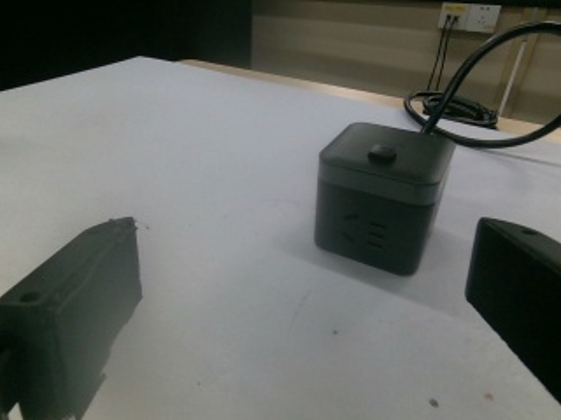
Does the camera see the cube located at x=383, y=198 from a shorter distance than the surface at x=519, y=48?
yes
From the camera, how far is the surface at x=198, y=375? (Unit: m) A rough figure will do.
0.15
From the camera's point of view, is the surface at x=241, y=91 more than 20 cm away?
yes
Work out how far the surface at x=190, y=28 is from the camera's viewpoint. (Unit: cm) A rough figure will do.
108
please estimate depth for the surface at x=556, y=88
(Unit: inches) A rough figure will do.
49
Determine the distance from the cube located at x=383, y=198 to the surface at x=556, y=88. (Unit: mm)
1398
